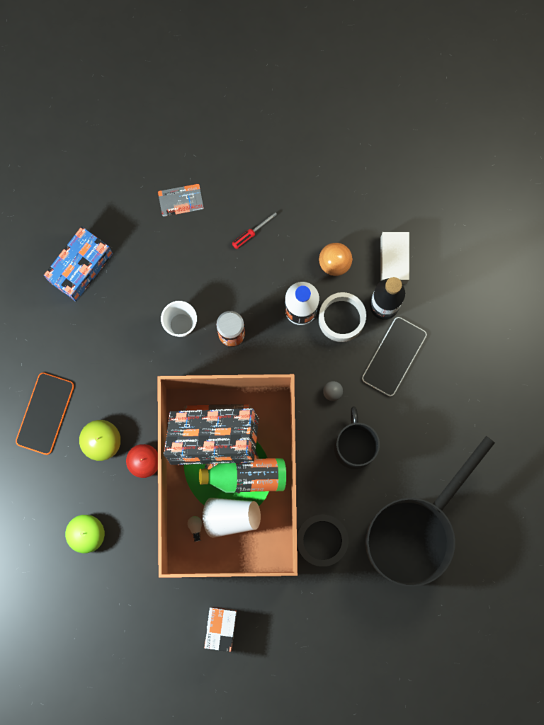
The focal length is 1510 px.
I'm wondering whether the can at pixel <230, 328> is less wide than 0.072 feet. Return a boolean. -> False
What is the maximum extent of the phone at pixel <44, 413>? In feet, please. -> 0.5 feet.
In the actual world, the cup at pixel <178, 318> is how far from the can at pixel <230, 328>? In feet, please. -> 0.6 feet.
